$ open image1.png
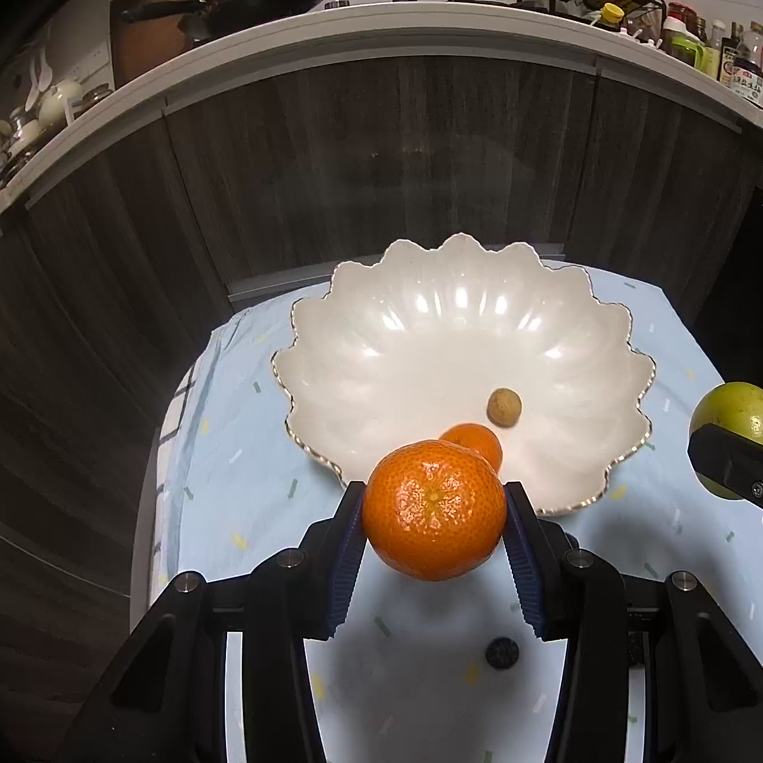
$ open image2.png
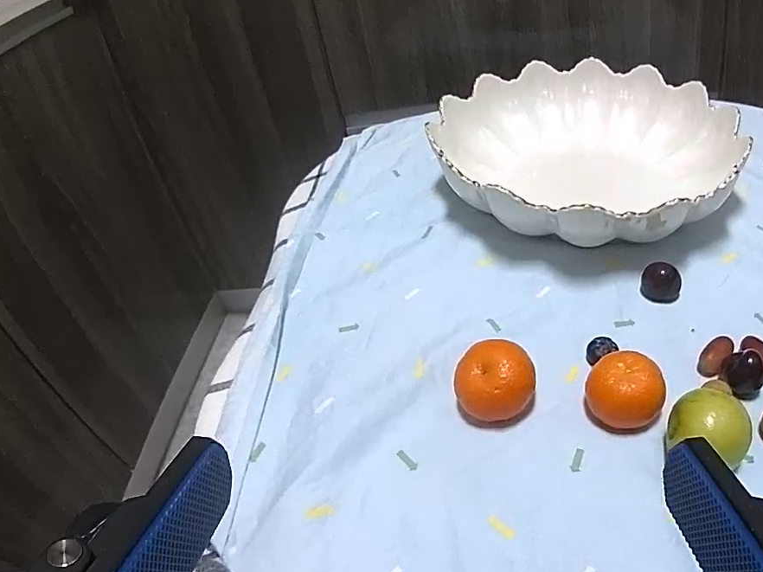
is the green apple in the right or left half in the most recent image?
right
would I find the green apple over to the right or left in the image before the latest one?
right
